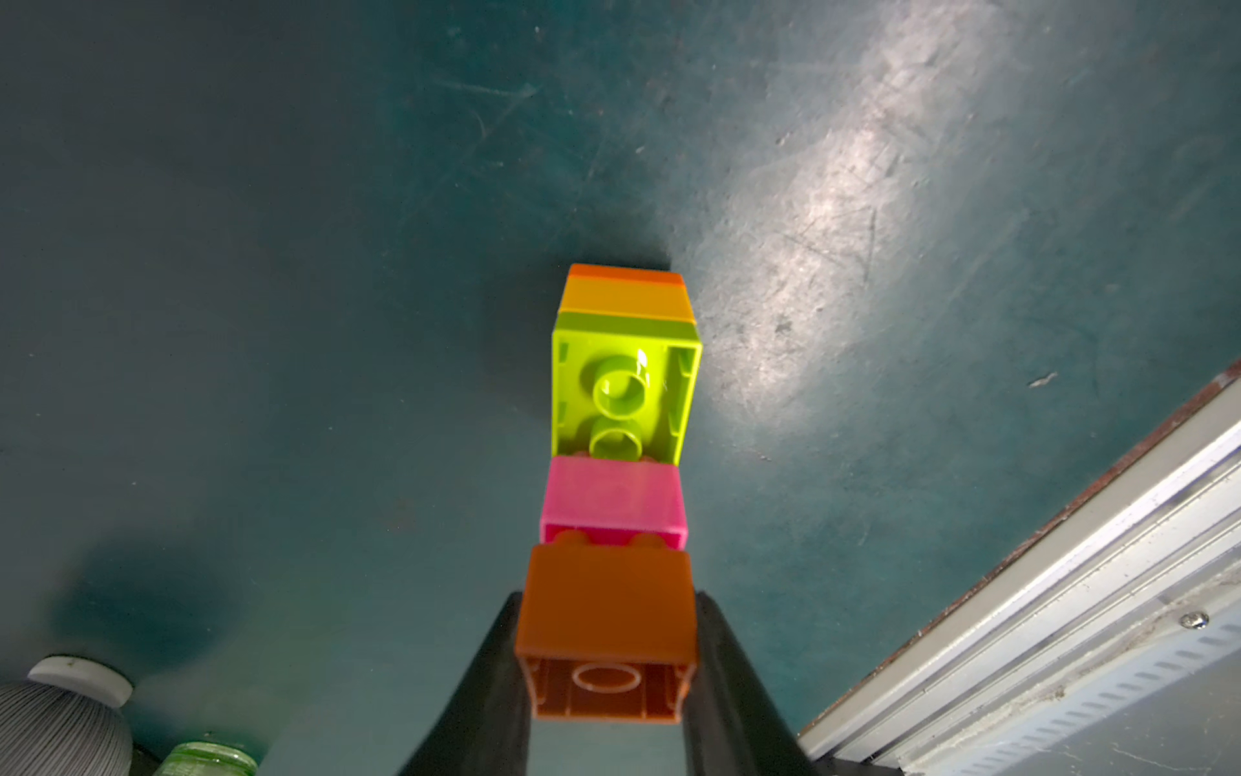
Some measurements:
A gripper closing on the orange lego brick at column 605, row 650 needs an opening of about 3.2 centimeters.
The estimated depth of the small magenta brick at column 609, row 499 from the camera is 9.5 centimeters.
